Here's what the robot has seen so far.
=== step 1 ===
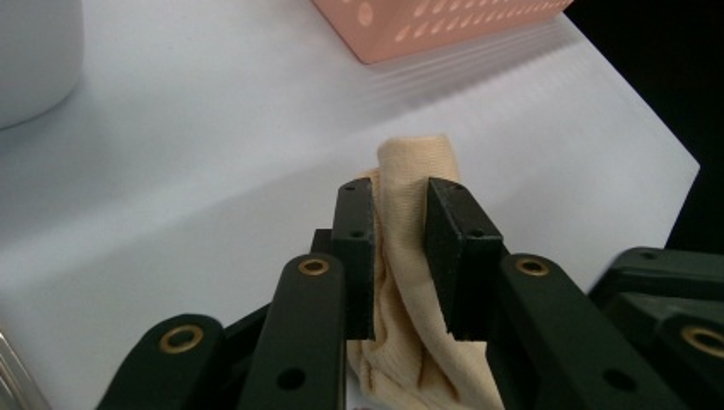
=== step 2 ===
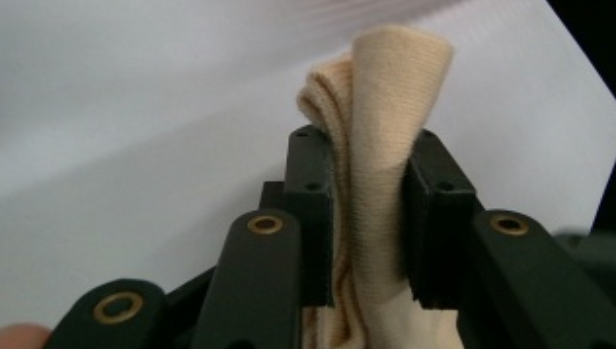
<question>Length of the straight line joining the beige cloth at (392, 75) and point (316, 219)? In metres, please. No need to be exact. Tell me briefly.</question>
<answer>Roughly 0.03 meters in a straight line.</answer>
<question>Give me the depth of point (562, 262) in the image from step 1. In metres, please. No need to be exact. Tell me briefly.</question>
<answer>Close to 0.19 meters.</answer>
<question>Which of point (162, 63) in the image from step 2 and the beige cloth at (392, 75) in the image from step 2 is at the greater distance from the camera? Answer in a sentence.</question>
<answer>Point (162, 63) in the image from step 2 is farther.</answer>
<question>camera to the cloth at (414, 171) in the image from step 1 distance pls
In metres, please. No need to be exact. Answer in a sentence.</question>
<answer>The depth is 0.10 meters.</answer>
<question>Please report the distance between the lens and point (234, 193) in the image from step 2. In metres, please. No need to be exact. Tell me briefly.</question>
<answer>Close to 0.13 meters.</answer>
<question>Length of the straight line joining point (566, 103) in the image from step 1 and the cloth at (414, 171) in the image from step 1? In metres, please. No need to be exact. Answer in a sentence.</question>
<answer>My estimate is 0.23 meters.</answer>
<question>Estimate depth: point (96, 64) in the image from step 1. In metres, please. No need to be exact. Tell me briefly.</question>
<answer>Close to 0.13 meters.</answer>
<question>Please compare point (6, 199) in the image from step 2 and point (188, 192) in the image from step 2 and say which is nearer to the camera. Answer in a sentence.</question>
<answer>Point (6, 199) in the image from step 2 sits closer.</answer>
